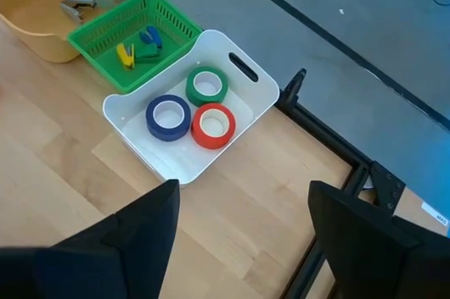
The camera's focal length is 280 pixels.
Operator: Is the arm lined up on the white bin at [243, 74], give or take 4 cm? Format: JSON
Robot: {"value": true}
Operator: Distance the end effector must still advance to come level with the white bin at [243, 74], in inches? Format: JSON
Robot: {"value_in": 12.3}
